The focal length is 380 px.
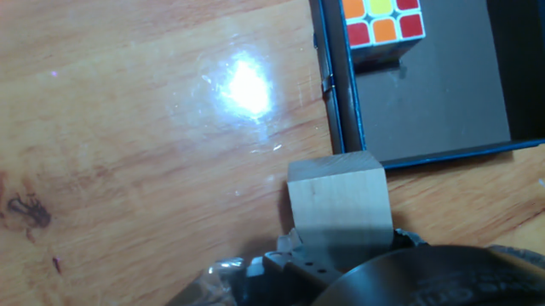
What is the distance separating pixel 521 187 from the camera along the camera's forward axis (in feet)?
1.09

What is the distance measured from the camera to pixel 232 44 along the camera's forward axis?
0.31 m

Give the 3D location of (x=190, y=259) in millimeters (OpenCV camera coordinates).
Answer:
(-70, 83, 307)

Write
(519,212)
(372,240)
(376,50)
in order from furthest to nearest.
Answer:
(519,212)
(376,50)
(372,240)

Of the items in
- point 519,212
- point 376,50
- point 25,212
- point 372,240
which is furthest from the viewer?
point 519,212

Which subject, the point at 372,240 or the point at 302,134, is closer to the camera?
the point at 372,240

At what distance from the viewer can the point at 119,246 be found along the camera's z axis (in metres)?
0.30

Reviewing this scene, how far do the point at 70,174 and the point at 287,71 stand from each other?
189 millimetres

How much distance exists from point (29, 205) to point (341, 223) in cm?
25.2

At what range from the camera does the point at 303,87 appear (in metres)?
0.32

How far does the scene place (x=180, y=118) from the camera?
12.16 inches

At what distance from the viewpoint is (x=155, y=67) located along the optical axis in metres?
0.31

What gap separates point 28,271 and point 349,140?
10.36 inches

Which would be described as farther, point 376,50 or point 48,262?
point 48,262

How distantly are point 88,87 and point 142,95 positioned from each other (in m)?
0.04

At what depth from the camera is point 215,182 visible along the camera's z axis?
310 millimetres

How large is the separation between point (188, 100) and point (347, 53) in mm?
133

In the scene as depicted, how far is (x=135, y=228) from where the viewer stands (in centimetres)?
30.4

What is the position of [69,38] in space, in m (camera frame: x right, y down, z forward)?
(-0.163, -0.092, 0.302)

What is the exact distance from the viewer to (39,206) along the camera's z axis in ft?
0.98

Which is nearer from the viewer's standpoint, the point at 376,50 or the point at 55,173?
the point at 376,50

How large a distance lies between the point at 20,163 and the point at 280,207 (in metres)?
0.20

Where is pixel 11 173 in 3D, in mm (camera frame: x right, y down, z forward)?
(-205, 14, 297)
